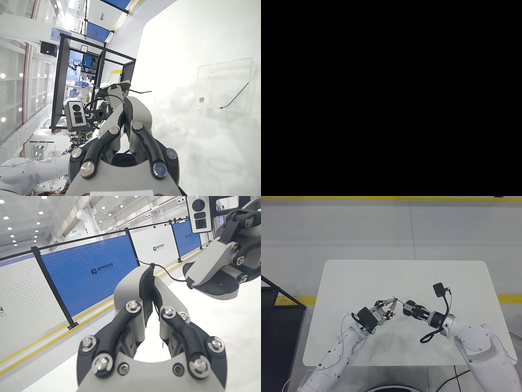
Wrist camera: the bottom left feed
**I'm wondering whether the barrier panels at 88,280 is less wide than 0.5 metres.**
no

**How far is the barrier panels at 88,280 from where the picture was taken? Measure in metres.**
2.10

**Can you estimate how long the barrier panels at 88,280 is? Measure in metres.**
1.44

